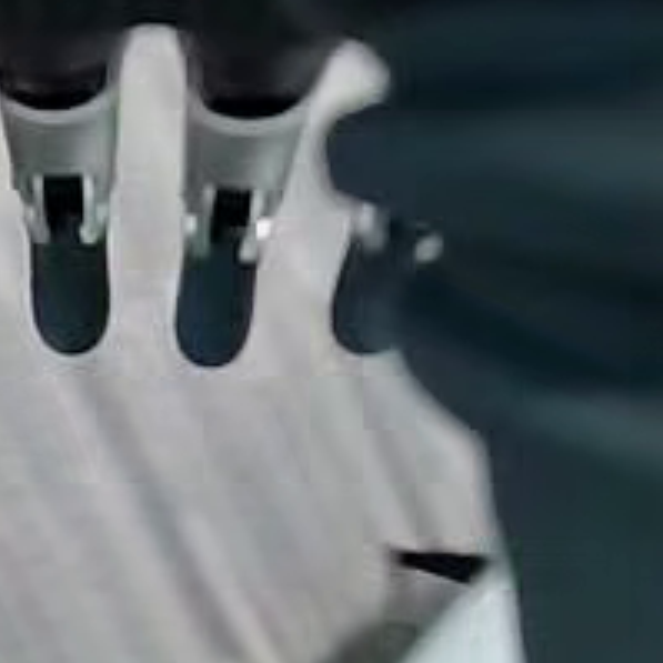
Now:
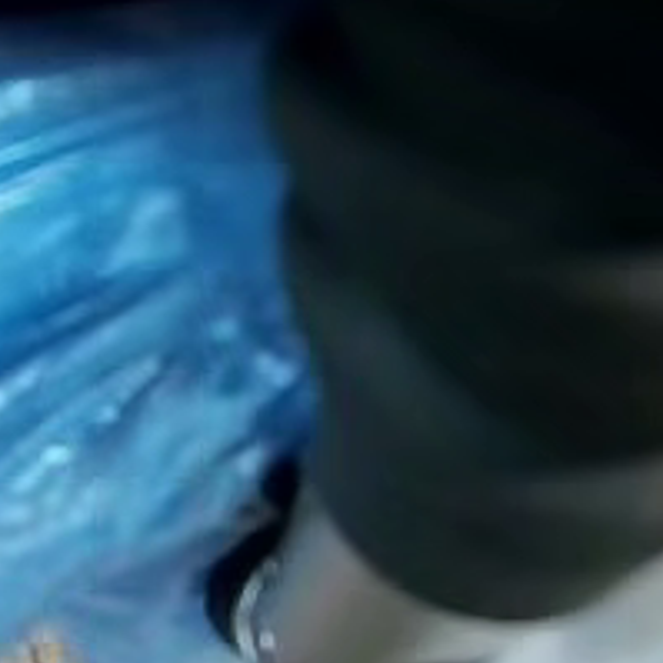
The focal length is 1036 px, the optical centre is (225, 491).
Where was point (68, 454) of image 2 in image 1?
out of view
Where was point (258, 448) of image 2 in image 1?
out of view
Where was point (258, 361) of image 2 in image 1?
out of view
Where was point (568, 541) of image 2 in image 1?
on the gripper
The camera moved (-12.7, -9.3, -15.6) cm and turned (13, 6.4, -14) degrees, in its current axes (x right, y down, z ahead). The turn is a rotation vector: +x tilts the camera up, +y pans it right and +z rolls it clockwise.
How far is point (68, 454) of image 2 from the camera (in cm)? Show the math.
Match in image 1: out of view, so can't triangulate
Depth ≈ 9.5 cm
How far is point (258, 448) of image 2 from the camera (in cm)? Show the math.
Match in image 1: out of view, so can't triangulate
Depth ≈ 9.9 cm
